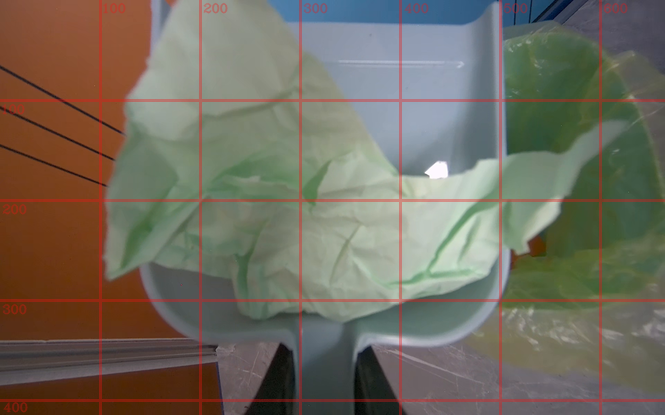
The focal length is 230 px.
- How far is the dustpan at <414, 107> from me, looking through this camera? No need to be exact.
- about 9 cm
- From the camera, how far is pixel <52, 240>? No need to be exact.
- about 31 cm
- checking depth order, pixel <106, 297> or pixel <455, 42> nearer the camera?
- pixel <455, 42>
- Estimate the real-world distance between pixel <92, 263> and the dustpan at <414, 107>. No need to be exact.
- about 48 cm
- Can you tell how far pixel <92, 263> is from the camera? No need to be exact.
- about 35 cm
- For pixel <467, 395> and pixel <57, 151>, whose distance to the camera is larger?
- pixel <467, 395>
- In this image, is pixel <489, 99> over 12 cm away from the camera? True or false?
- false
